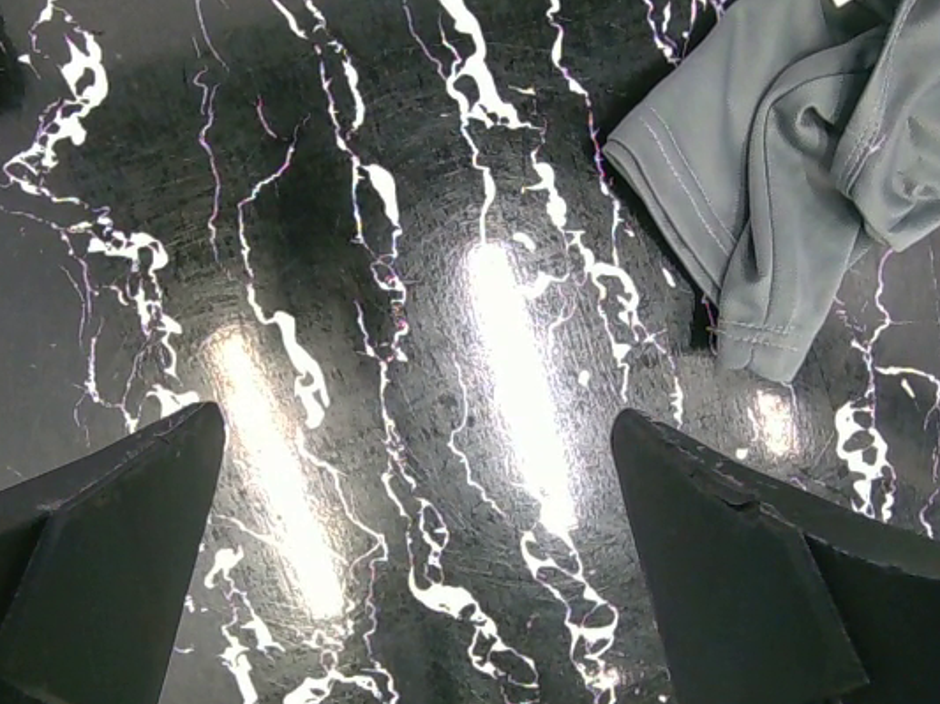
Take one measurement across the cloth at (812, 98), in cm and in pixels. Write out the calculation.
True span ≈ 13.1 cm
Edges: (729, 11), (935, 225)
Span in the image = √((935 - 729)² + (225 - 11)²) = 297 px
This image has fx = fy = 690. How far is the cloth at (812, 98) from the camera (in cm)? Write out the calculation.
Distance from the camera = focal length × true span / span in the image = 690 × 13.1 / 297 = 30.4 cm
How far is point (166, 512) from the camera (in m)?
0.118
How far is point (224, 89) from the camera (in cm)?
27.5
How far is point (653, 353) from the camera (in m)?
0.316
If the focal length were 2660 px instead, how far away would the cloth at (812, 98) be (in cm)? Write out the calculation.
Distance from the camera = focal length × true span / span in the image = 2660 × 13.1 / 297 = 117.3 cm
